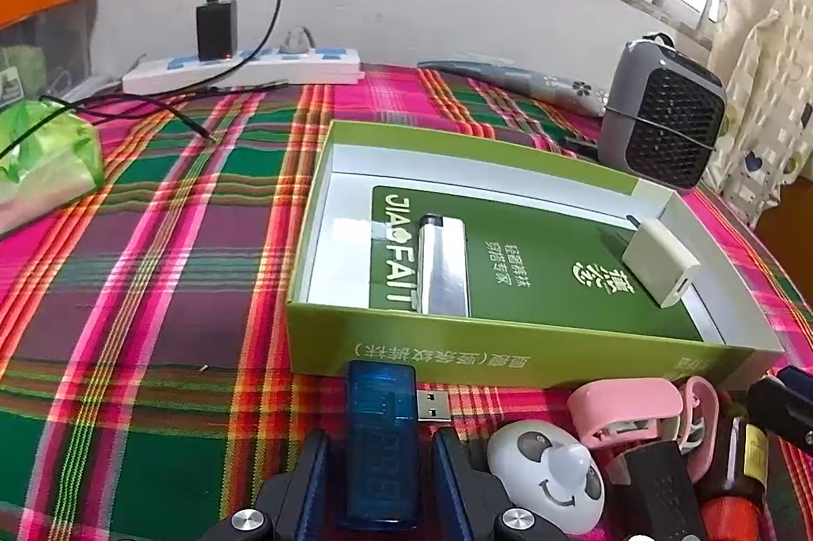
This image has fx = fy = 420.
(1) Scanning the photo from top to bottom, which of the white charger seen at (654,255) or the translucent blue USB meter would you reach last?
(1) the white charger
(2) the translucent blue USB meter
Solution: 2
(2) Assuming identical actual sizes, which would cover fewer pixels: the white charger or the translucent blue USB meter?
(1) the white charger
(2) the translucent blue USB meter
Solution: 1
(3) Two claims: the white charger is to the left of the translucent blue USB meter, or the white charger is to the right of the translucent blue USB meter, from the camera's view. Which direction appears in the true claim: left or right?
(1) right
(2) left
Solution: 1
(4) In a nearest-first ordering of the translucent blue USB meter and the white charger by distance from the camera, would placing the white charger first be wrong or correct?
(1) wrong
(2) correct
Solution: 1
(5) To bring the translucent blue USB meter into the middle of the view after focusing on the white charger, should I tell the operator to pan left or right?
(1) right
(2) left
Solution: 2
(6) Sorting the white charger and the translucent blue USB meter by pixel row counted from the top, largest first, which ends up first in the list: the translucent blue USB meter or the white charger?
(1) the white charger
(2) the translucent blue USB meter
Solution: 2
